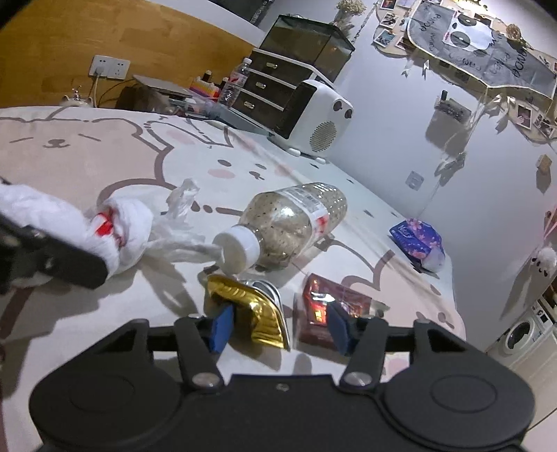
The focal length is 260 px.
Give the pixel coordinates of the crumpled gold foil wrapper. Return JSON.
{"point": [258, 313]}
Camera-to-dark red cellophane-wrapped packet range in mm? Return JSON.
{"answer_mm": 191}
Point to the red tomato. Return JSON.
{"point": null}
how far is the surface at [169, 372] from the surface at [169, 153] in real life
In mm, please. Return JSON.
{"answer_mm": 313}
